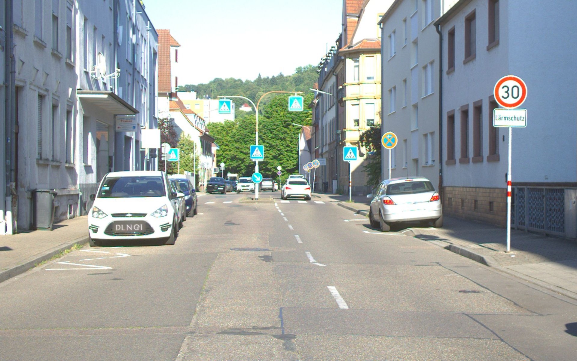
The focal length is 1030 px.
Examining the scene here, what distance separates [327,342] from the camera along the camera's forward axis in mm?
9040

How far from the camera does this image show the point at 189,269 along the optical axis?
16.2 meters

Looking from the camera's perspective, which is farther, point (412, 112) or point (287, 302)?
point (412, 112)

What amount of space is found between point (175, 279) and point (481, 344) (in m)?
6.09

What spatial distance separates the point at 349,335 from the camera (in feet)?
31.3

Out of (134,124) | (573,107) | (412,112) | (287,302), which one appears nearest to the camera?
(287,302)

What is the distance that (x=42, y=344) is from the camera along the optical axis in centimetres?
907

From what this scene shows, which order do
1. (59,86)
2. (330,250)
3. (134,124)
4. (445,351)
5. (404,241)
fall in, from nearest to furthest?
(445,351)
(330,250)
(404,241)
(59,86)
(134,124)

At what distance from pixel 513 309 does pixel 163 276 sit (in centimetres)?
544

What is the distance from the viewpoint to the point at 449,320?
1084 cm

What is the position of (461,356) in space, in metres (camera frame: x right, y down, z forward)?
(1.48, 1.50, 8.69)

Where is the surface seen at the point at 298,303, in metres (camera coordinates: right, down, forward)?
(0.14, 1.44, 11.87)

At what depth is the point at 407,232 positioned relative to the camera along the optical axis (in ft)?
93.1

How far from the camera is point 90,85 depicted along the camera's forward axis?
34500mm

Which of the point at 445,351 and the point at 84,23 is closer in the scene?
the point at 445,351

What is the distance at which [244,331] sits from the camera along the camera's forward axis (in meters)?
9.86

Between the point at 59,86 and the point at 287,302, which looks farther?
the point at 59,86

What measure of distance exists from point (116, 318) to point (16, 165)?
14073 millimetres

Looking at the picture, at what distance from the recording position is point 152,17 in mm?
57113

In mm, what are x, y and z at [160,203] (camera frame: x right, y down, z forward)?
(-2688, 565, 22031)

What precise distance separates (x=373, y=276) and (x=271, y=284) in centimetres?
209

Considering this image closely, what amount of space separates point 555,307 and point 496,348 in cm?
338

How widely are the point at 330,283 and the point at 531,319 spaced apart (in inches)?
152
